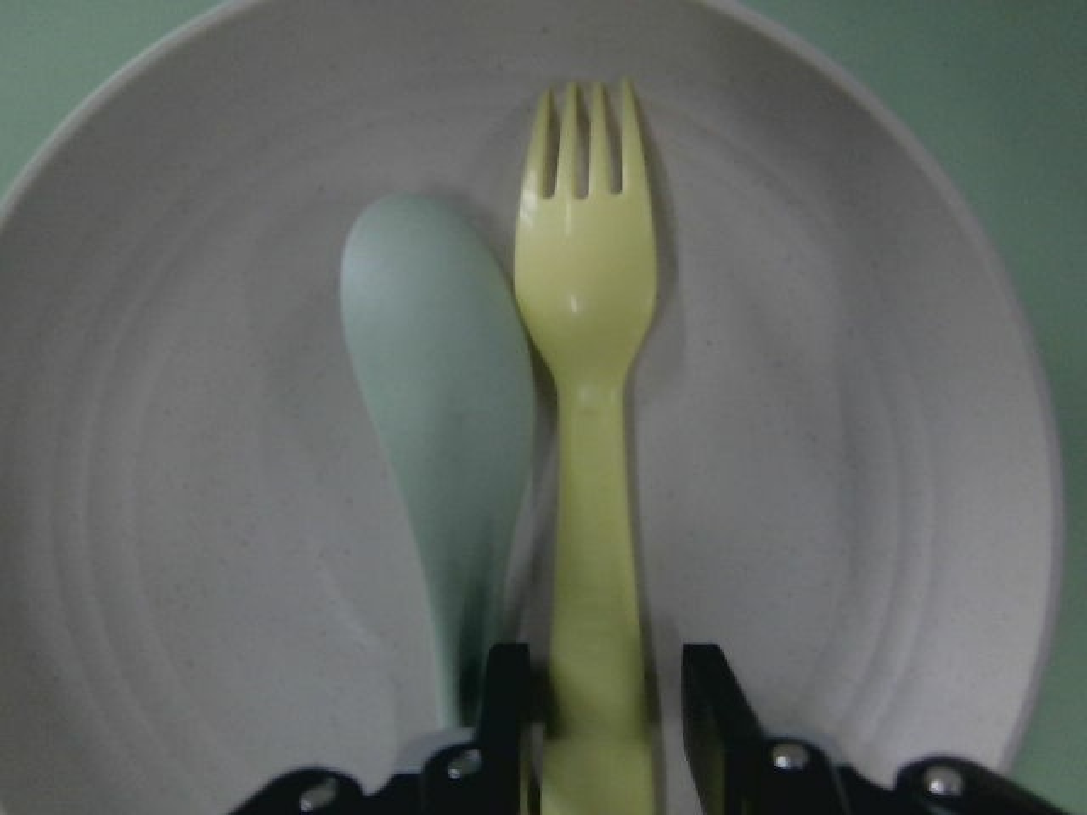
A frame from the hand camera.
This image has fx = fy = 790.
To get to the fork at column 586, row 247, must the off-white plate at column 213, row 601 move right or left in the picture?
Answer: Right
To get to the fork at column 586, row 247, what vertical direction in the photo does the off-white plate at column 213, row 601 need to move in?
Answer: Up
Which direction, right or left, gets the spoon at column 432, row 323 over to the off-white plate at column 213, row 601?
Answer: Left
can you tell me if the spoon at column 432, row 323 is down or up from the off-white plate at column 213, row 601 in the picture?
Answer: Up
